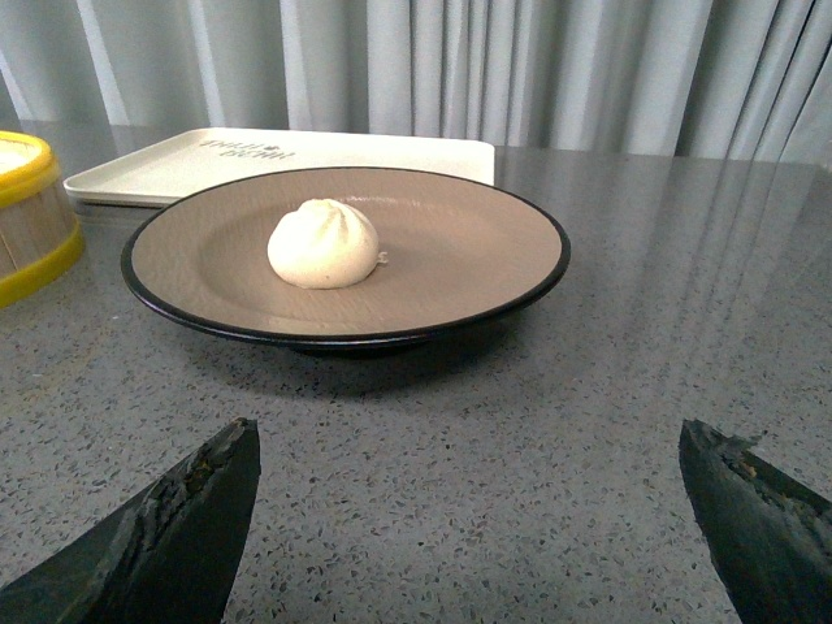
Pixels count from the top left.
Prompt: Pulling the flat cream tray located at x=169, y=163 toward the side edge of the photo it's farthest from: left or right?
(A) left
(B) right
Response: B

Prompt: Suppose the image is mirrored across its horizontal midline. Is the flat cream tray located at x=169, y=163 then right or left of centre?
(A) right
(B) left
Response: B

